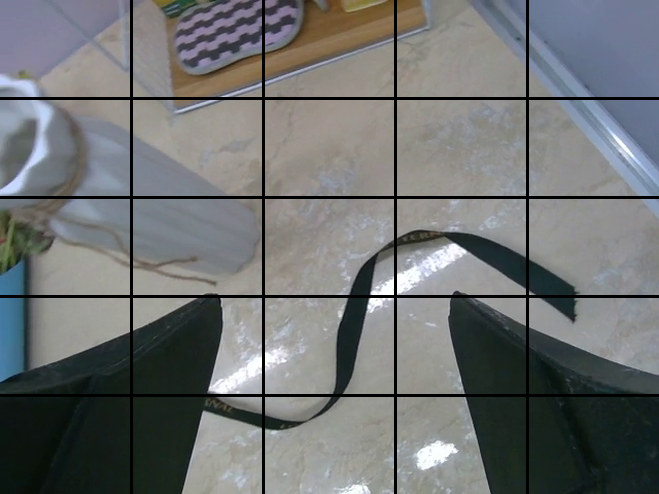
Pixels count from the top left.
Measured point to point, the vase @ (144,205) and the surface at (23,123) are 2.9 inches apart.
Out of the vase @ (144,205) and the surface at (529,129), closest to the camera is the vase @ (144,205).
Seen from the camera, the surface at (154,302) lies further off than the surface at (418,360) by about 2.7 inches.
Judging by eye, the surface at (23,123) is 8.6 inches from the camera.
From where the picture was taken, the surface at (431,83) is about 16.1 inches away.
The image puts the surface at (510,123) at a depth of 15.1 inches.
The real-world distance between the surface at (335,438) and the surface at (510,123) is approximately 13.3 inches.
